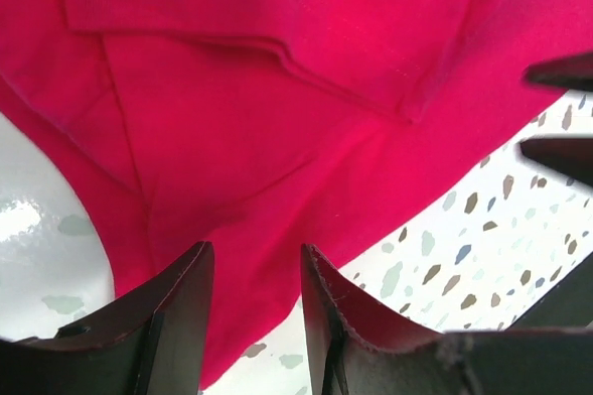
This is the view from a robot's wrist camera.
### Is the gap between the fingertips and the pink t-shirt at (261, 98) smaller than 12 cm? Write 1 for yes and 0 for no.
1

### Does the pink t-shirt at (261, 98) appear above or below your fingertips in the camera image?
above

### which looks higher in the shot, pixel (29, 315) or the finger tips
the finger tips

